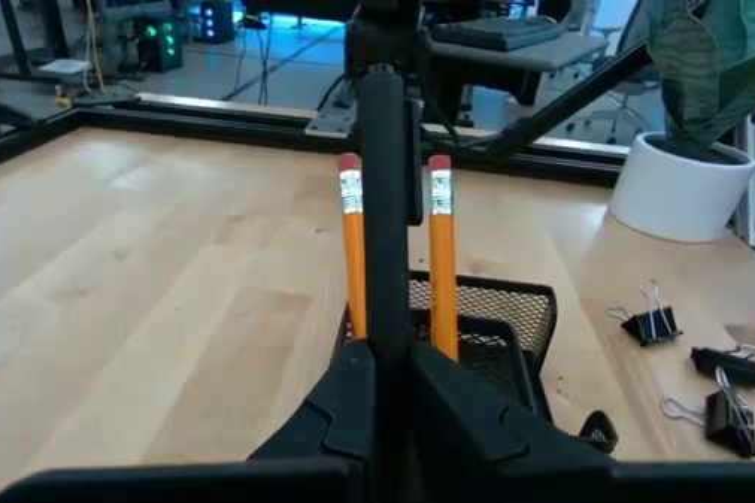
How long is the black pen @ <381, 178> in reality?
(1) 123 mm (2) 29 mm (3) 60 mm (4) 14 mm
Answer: (3)
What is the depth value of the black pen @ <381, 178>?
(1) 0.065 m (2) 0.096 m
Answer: (2)
